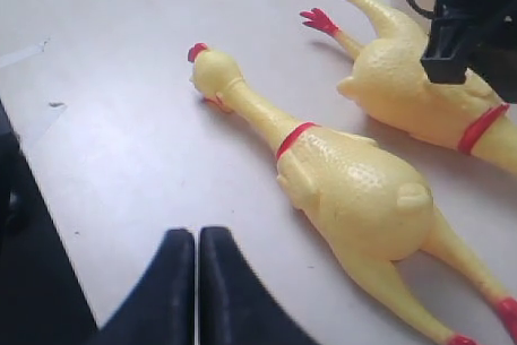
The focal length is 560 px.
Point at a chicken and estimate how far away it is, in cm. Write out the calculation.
Location: (370, 204)
Endpoints: (327, 240), (411, 167)
Size in the image = sqrt((411 - 327)^2 + (240 - 167)^2) = 111 px
Real size: about 8.1 cm
Depth = focal length * real size / size in the image = 560 * 8.1 / 111 = 40.9 cm
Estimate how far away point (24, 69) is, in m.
0.62
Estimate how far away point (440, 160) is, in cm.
49.7
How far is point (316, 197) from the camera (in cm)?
42.1
